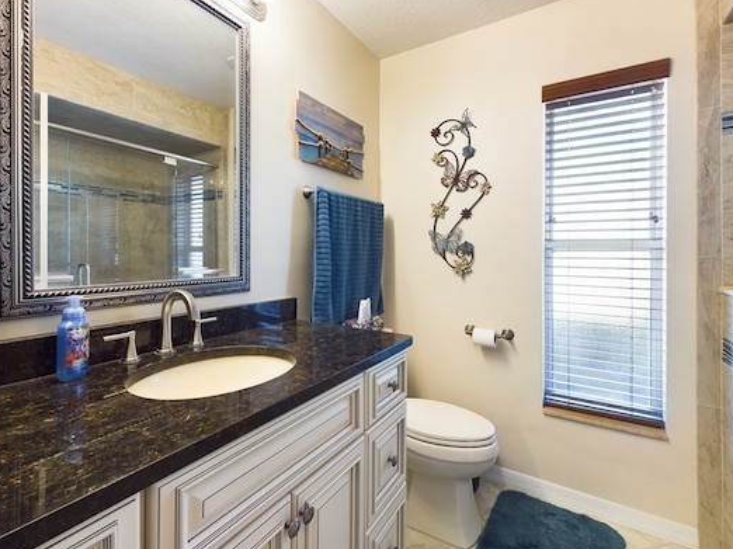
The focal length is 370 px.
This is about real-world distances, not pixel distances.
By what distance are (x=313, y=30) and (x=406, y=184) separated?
3.00 feet

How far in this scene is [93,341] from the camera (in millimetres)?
905

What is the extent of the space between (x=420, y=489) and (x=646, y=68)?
2019 mm

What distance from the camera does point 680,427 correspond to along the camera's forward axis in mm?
1645

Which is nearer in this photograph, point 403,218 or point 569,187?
point 569,187

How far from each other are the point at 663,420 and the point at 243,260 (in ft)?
5.98

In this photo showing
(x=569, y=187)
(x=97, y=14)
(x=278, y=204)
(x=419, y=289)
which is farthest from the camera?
(x=419, y=289)

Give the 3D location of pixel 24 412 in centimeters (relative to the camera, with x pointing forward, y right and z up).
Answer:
(66, -63, -25)

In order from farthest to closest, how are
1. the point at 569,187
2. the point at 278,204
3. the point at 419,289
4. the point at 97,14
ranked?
the point at 419,289 > the point at 569,187 > the point at 278,204 > the point at 97,14

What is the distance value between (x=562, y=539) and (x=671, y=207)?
1413 mm

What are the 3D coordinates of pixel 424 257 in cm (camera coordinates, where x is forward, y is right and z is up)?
(210, 32, 10)

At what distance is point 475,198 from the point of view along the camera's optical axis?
6.35 feet

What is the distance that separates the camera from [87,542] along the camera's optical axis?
1.51 ft

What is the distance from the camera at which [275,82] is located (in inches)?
56.8

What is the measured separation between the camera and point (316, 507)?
0.89 meters

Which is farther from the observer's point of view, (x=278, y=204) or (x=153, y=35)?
(x=278, y=204)

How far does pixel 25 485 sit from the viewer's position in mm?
458

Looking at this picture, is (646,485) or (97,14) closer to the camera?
(97,14)

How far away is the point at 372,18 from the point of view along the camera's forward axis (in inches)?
70.5

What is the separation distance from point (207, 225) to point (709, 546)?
2247mm

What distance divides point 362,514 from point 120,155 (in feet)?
3.96

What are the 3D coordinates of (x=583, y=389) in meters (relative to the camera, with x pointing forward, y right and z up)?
(1.82, 0.98, -0.52)

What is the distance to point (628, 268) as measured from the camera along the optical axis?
1.70 metres
